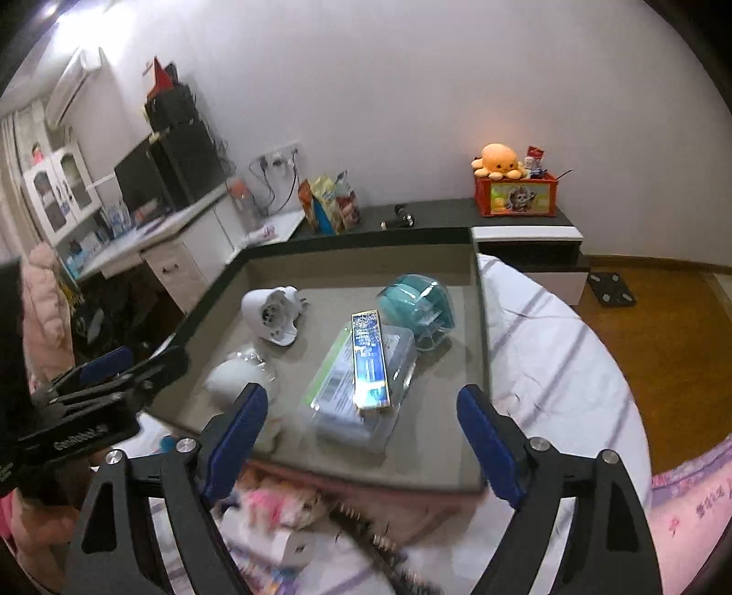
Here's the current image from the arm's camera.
Q: Say the depth of pixel (470, 190).
(a) 5206 mm (b) 1093 mm (c) 2386 mm
A: b
Q: From this vantage point, how far off is pixel (429, 264)?
(a) 283 mm (b) 137 mm
A: a
Q: Assess if pixel (515, 113) is at a larger distance from the camera than pixel (154, 289).
(a) Yes (b) No
A: b
Q: Depth ordering question: pixel (434, 202) in front of pixel (266, 251) relative to the camera?
(a) Yes (b) No
A: b
